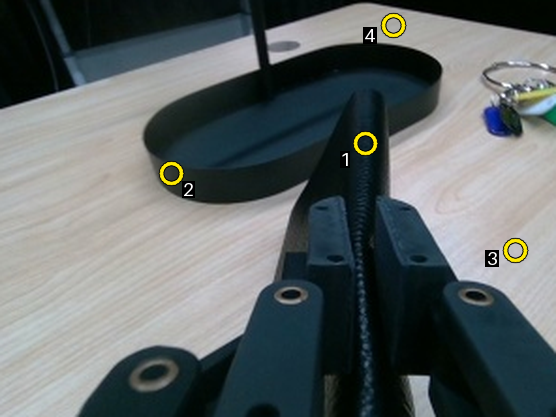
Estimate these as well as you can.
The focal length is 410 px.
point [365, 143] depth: 7.3 inches.
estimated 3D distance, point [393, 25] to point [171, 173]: 18.7 inches.
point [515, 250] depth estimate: 9.1 inches.
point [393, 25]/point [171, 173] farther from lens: Point [393, 25].
